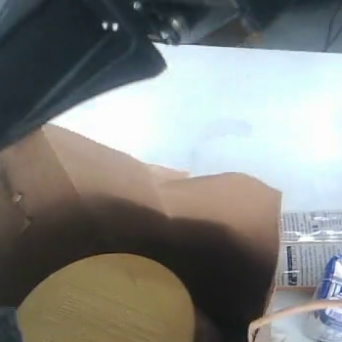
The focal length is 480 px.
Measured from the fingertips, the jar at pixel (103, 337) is 11.9 cm away.
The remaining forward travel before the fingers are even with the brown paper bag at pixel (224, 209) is 13.9 cm.
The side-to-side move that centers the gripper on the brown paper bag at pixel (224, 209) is 1.0 cm to the right.
